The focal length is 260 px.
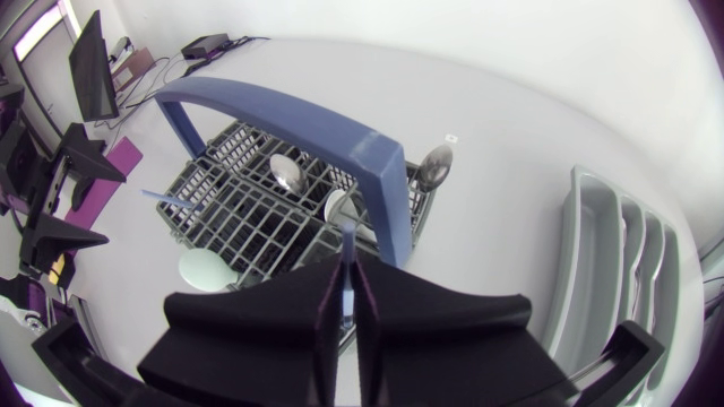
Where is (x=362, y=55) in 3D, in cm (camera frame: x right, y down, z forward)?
(2.6, -32.7, 56.5)

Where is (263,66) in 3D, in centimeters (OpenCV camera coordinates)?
(-23.9, -33.6, 60.8)

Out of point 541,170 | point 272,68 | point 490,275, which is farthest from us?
point 272,68

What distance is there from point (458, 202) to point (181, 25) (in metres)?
1.500

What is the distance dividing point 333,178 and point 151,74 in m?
1.342

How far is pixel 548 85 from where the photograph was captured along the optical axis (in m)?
0.417

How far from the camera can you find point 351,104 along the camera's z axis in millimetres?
444

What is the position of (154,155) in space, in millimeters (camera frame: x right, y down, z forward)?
(-447, -80, 455)

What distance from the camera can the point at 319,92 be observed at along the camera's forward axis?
1.586 feet

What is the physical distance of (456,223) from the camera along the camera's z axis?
28.7 centimetres

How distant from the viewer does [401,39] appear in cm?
55.2

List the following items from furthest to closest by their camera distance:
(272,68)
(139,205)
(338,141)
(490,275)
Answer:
1. (272,68)
2. (139,205)
3. (490,275)
4. (338,141)

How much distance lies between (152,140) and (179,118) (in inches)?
18.46

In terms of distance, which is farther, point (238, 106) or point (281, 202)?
point (281, 202)

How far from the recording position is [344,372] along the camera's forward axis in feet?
0.674

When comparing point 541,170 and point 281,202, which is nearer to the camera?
point 281,202

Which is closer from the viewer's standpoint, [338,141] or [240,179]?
[338,141]

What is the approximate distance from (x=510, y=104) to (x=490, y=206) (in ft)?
0.835

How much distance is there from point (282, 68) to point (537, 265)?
654 millimetres

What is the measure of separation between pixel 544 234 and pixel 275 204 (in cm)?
31.3

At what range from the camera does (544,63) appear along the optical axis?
1.269 feet

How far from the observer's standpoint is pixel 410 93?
1.470ft

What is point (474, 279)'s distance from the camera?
0.802 ft
